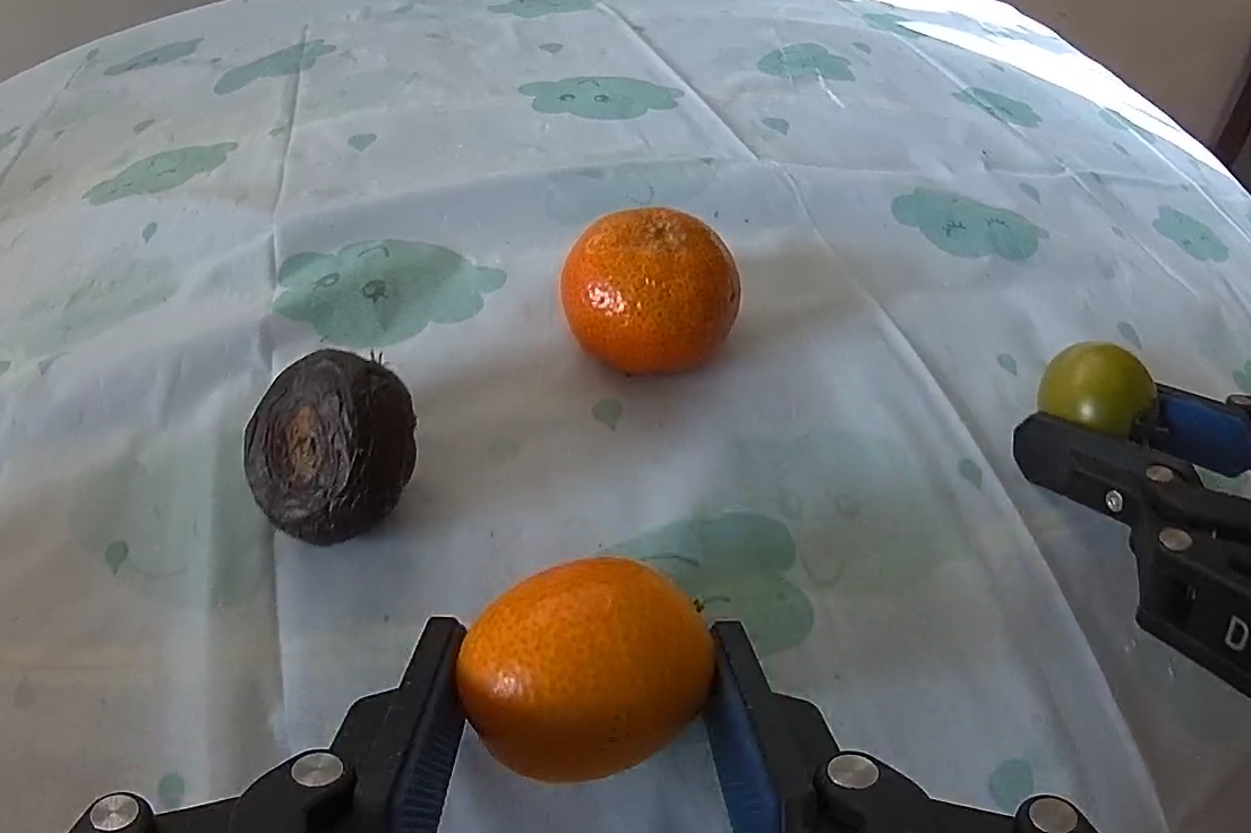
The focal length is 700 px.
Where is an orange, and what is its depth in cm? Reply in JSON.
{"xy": [588, 668], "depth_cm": 9.4}
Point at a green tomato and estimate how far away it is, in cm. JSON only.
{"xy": [1097, 387], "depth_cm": 13.6}
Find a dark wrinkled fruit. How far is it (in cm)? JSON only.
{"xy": [330, 438], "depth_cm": 12.3}
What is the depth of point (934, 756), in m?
0.113
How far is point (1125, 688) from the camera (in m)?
0.118
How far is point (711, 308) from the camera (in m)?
0.151
